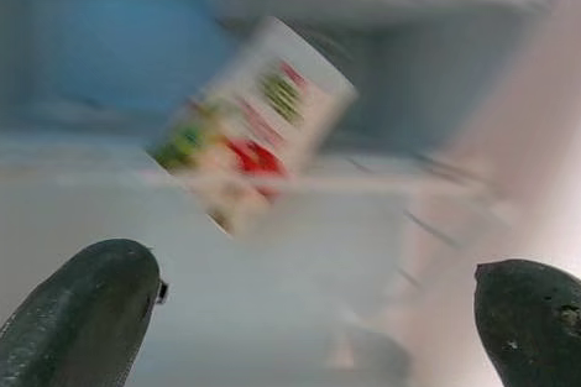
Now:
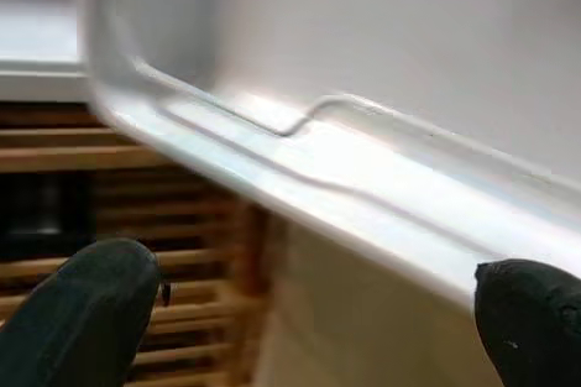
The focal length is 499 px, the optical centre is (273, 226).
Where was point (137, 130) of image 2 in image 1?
out of view
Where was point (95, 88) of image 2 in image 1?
out of view
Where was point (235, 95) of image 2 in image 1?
out of view
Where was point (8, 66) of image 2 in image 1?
out of view
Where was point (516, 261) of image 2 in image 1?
on the gripper
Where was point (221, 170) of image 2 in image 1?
out of view
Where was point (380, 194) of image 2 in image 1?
out of view
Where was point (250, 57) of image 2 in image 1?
out of view
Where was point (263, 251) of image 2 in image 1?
out of view
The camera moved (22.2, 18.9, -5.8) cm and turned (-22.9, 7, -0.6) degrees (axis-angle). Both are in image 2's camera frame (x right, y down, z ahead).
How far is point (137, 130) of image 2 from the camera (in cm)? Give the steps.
Match in image 1: out of view, so can't triangulate
Depth by eye ≈ 25.3 cm
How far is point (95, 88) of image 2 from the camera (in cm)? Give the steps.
Match in image 1: out of view, so can't triangulate
Depth by eye ≈ 25.4 cm
